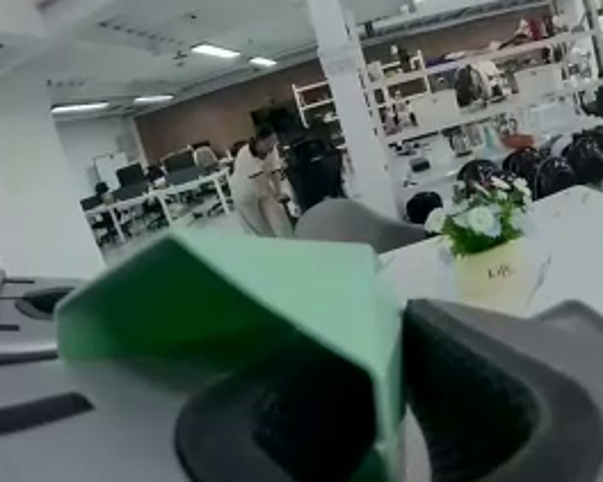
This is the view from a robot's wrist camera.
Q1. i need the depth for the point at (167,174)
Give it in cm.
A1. Looks like 582.8 cm.

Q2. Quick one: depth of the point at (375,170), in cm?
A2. I'd estimate 234.7 cm.

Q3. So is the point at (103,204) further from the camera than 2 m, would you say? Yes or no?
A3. Yes

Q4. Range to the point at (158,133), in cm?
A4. About 600.9 cm.

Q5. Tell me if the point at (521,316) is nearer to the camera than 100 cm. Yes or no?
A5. Yes

